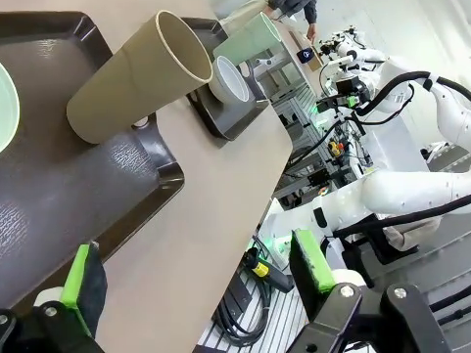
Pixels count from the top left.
What would you say the width of the brown cup at pixel (162, 64) is? Roughly is fine. 0.07 m
Work out how far the dark tray at pixel (5, 223) is from the brown cup at pixel (162, 64). Roughly is fine. 0.20 m
What does the brown cup at pixel (162, 64) measure lengthwise? Roughly is fine. 0.17 m
How far is the brown cup at pixel (162, 64) from where the picture was taken? Roughly is fine. 0.32 m
Work out how far the dark tray at pixel (5, 223) is from the camera's viewpoint. Roughly is fine. 0.26 m
